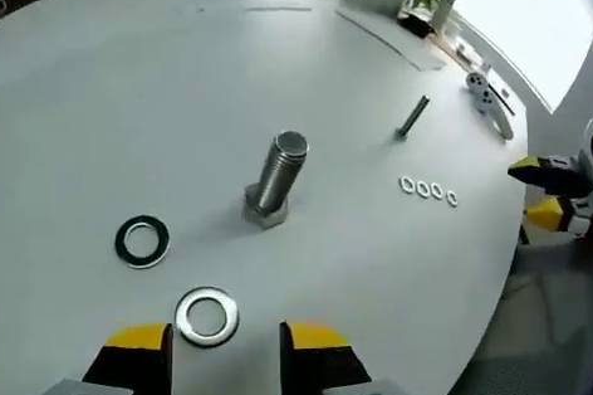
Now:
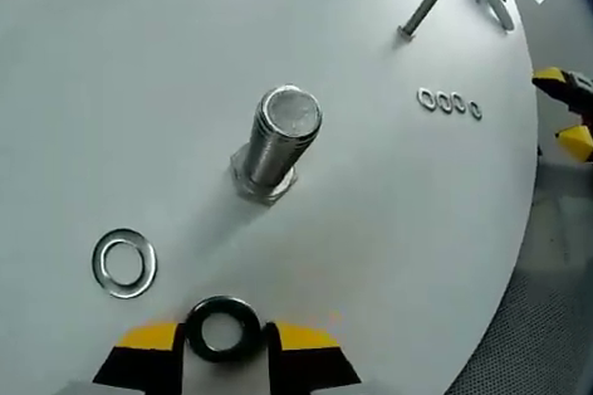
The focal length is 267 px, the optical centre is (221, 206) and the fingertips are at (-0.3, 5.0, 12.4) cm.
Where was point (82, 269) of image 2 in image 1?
[106, 238]
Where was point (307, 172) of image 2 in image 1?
[298, 213]
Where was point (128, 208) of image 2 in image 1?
[151, 202]
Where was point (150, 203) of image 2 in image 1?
[169, 203]
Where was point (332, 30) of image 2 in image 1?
[340, 124]
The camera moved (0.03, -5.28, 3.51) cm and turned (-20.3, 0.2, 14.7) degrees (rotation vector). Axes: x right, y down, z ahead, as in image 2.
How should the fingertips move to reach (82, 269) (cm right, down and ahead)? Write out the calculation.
In image 1: (106, 238)
Lens distortion: significant, but it mostly cancels in the depth
Corrected for the turn = (106, 238) rotated by (20.3, -0.2, -14.7) degrees = (104, 172)
Disparity in y = 172 - 269 = -97 px
Pixels from centre = 172 - 206 = -34 px
Depth = (focal length * move down - pixels from centre * move ahead) / disparity = (267 * (-5.28) - (-34) * 3.51) / (-97) = (-1409.76 - (-119.34)) / (-97) = -1290.42 / (-97) = 13.3 cm
Right of the camera ≈ -7.9 cm
Down from the camera ≈ 3.6 cm
Offset = (right, down, depth) - fingertips = (-7.9, 3.6, 13.3) - (-0.3, 5.0, 12.4) = (-7.6, -1.4, 0.9) cm
Between the fingers? no
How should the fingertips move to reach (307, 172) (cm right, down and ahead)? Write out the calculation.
In image 1: (298, 213)
Lens distortion: small
Corrected for the turn = (298, 213) rotated by (20.3, -0.2, -14.7) degrees = (289, 94)
Disparity in y = 94 - 172 = -78 px
Pixels from centre = 94 - 206 = -112 px
Depth = (focal length * move down - pixels from centre * move ahead) / disparity = (267 * (-5.28) - (-112) * 3.51) / (-78) = (-1409.76 - (-393.12)) / (-78) = -1016.64 / (-78) = 13.0 cm
Right of the camera ≈ 4.4 cm
Down from the camera ≈ -1.7 cm
Offset = (right, down, depth) - fingertips = (4.4, -1.7, 13.0) - (-0.3, 5.0, 12.4) = (4.7, -6.7, 0.6) cm
Between the fingers? no
